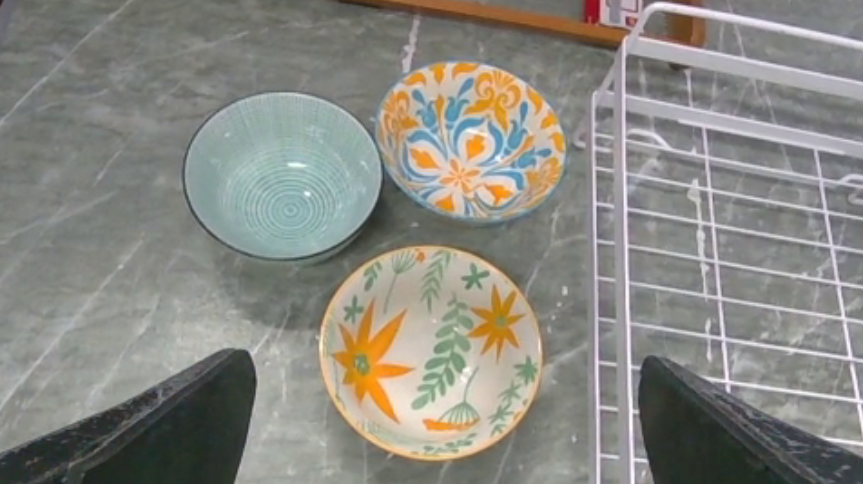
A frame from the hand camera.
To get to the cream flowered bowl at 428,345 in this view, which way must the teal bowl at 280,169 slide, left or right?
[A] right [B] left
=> [A] right
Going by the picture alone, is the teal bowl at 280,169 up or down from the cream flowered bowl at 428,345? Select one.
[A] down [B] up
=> [B] up
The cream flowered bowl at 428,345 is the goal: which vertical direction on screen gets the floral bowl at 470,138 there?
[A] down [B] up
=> [A] down
